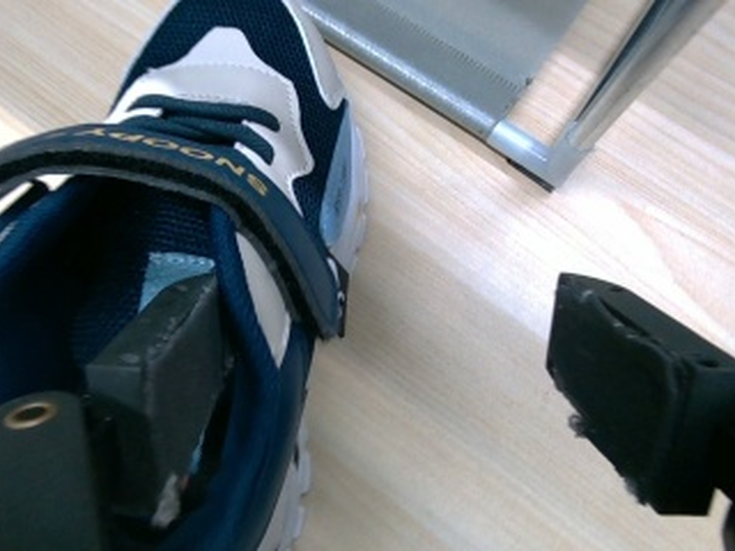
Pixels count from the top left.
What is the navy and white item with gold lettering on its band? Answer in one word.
Shoe
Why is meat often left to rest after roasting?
To keep its juices in
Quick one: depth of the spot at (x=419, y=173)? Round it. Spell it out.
Twenty-one centimetres
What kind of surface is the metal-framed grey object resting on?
It is resting on a light surface with a wood-grain look.
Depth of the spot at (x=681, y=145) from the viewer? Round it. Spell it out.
Twenty-two centimetres
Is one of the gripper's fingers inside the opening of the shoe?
Yes, one of the gripper's fingers is inside the shoe.
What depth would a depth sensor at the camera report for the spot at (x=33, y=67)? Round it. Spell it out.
Twenty centimetres
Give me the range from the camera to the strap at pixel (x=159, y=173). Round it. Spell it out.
Eight centimetres
